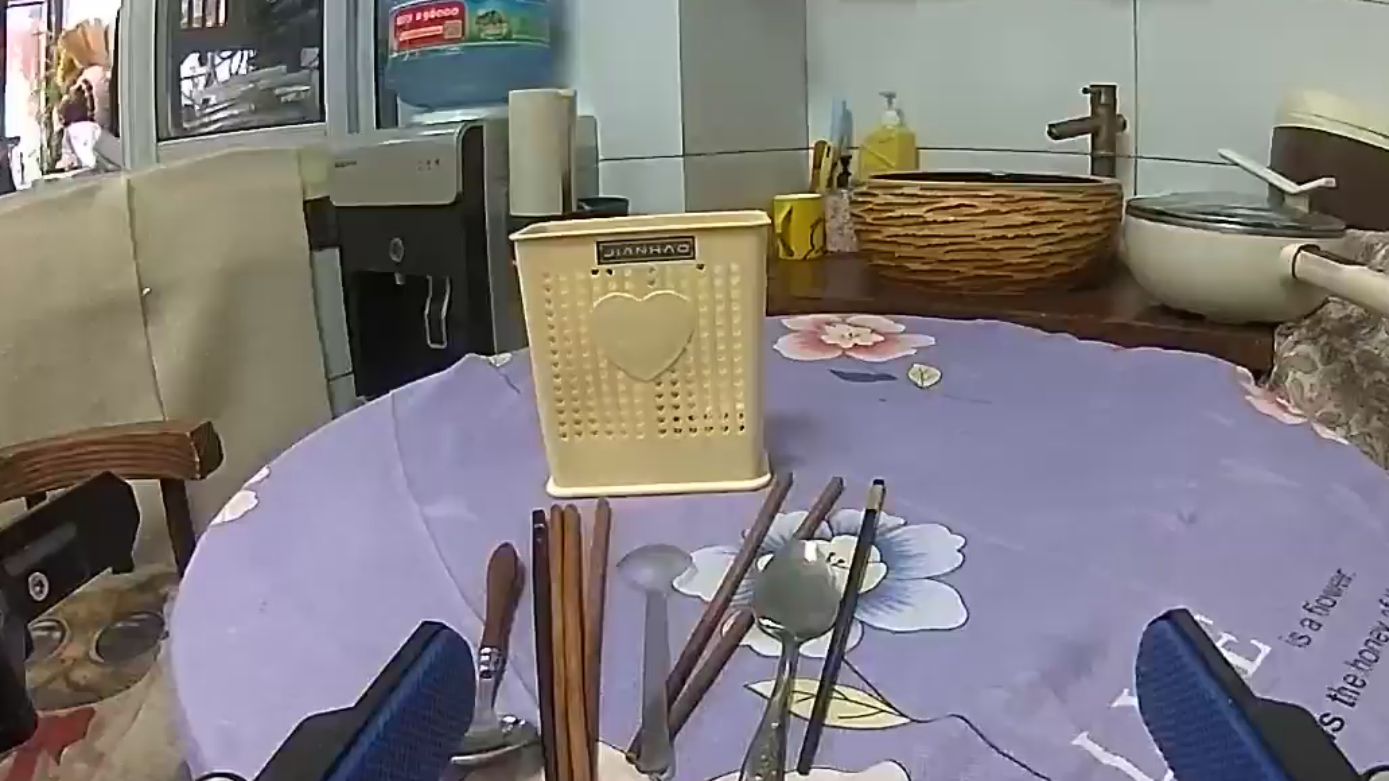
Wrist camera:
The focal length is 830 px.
(1) To shrink the gap between the patterned metal spoon seen at [785, 665] and the wooden-handled spoon seen at [493, 677], which way in the picture should the patterned metal spoon seen at [785, 665] be slid, left or right?
A: left
B: right
Solution: A
(2) If an outpainting tool extended the scene outward past the wooden-handled spoon seen at [493, 677], away from the patterned metal spoon seen at [785, 665], which border would grow, right or left?
A: right
B: left
Solution: B
